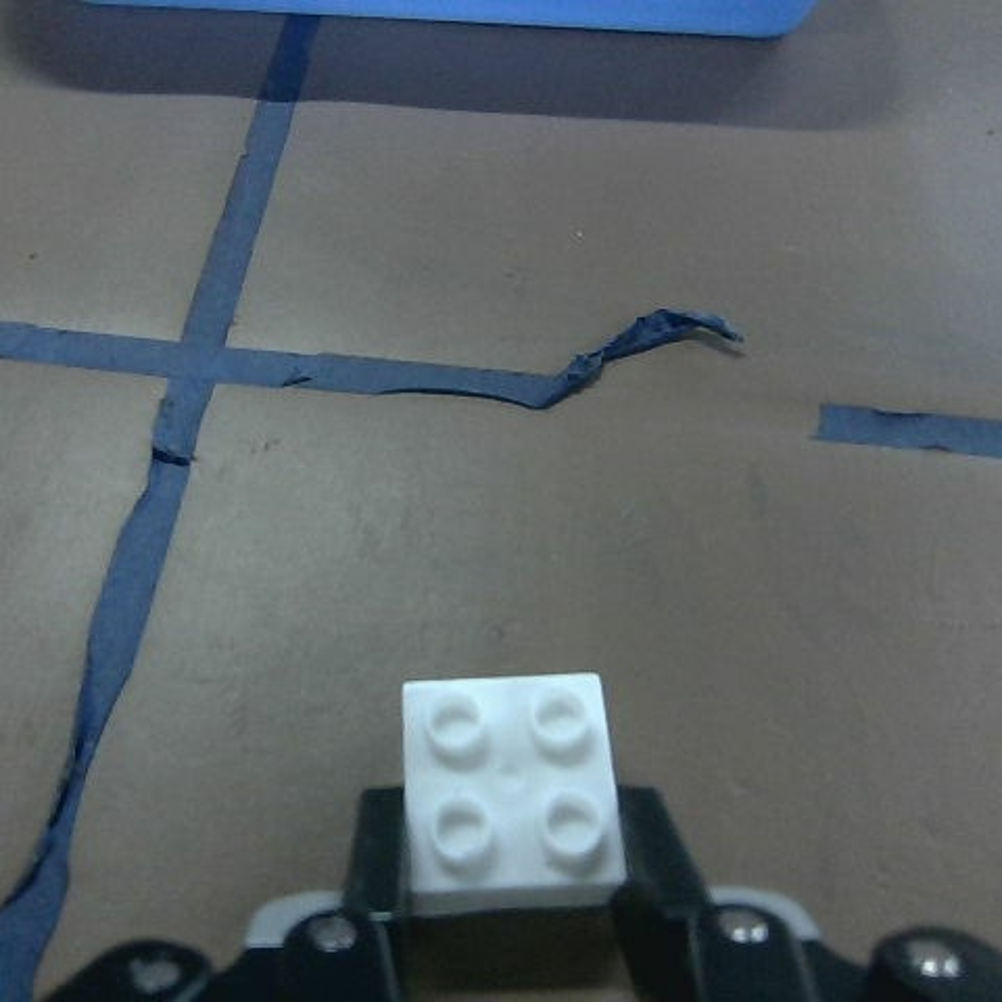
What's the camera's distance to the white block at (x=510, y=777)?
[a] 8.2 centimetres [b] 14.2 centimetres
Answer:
[b] 14.2 centimetres
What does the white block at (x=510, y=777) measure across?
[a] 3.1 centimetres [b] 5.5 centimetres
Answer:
[a] 3.1 centimetres
